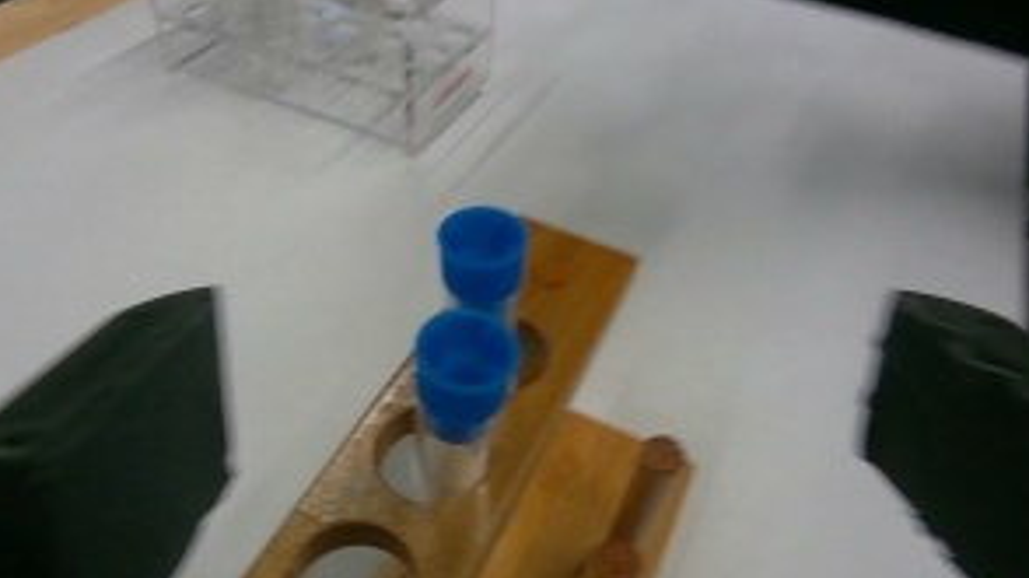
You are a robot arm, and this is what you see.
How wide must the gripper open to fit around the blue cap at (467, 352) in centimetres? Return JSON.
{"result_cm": 1.5}

